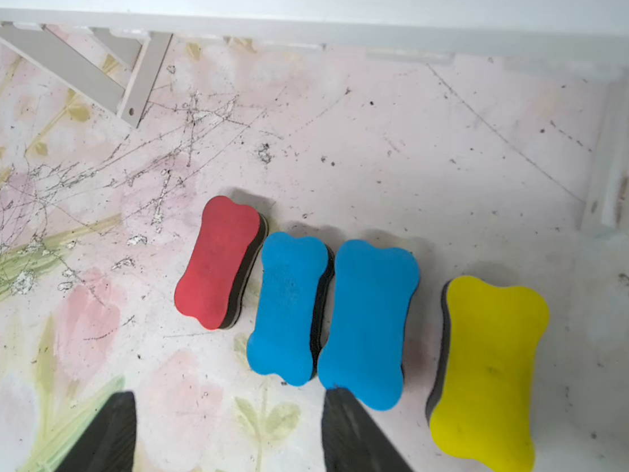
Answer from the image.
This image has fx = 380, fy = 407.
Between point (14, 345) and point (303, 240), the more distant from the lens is point (14, 345).
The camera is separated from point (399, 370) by 195 millimeters.
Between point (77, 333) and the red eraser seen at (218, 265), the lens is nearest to the red eraser seen at (218, 265).
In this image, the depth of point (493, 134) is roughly 221 millimeters.
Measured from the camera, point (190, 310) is 221 millimeters away.
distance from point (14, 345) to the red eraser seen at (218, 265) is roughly 199 millimeters
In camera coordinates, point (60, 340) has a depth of 258 millimeters.
